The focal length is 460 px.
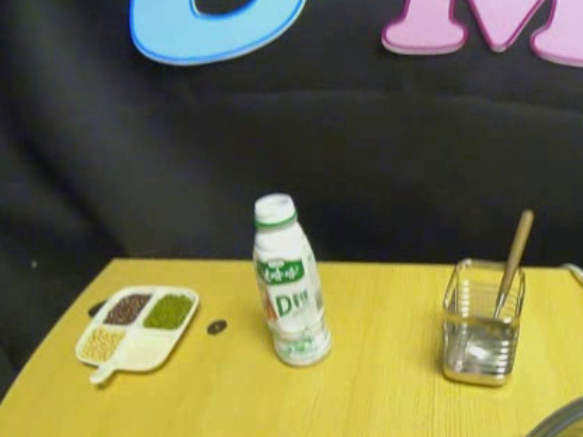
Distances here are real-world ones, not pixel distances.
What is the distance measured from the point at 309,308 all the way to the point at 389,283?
0.644 feet

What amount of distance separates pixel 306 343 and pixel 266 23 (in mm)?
484

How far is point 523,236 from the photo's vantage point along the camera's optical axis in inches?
16.41

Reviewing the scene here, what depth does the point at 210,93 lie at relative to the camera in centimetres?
68.0

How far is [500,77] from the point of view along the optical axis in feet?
1.876

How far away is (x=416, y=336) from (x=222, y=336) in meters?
0.251

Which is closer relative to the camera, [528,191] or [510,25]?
[510,25]

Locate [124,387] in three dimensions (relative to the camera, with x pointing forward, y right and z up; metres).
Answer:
(0.509, -0.232, -0.212)

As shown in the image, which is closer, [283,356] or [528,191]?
[283,356]

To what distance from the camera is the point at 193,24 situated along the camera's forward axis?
24.18 inches

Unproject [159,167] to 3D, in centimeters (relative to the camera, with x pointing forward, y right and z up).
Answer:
(75.0, -23.4, 10.1)

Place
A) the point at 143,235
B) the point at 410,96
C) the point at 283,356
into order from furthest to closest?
the point at 143,235
the point at 410,96
the point at 283,356

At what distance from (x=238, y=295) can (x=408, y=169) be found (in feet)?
1.081

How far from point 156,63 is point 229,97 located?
0.149 m

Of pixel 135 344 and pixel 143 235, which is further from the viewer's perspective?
pixel 143 235

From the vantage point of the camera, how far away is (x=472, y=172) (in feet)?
2.118

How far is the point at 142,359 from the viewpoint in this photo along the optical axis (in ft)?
1.735

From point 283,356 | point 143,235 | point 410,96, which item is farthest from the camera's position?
point 143,235

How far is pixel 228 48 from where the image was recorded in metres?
0.629

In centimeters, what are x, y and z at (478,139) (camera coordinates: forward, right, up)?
(62.1, 26.6, 13.9)

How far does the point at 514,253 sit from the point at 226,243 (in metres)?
0.510

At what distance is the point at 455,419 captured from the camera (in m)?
0.363

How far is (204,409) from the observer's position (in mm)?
451
